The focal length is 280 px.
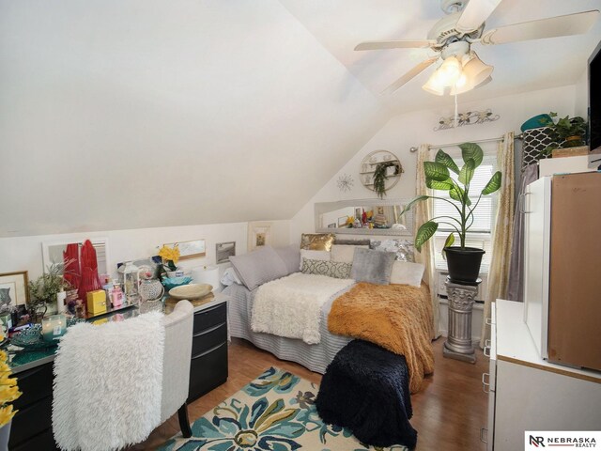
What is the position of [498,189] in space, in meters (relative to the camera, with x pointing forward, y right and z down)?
(2.70, 1.93, -0.35)

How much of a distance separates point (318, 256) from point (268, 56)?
2.36 meters

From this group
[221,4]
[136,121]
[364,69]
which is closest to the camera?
[221,4]

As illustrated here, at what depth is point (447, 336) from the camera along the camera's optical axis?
292cm

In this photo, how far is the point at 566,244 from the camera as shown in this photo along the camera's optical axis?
40.9 inches

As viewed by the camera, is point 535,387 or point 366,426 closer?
point 535,387

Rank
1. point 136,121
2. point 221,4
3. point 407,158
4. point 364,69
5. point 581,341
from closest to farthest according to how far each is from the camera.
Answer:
point 581,341 < point 221,4 < point 136,121 < point 364,69 < point 407,158

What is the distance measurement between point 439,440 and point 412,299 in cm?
106

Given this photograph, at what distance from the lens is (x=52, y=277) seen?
184cm

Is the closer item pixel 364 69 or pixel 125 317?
pixel 125 317

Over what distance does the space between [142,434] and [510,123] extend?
3.85 m

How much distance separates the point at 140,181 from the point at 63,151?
0.51 meters

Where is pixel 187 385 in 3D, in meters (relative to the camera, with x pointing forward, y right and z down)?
(1.64, -0.67, 0.95)

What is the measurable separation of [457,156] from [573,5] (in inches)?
68.4

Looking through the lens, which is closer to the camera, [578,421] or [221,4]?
[578,421]

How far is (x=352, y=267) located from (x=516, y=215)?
168 centimetres

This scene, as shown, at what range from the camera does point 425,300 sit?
275cm

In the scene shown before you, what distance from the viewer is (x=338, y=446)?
67.1 inches

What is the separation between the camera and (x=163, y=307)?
6.75ft

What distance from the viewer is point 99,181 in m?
1.81

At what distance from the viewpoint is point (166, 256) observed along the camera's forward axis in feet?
8.22

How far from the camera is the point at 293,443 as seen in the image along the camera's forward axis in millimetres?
1724

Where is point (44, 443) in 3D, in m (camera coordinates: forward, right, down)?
(1.37, -1.27, 1.08)
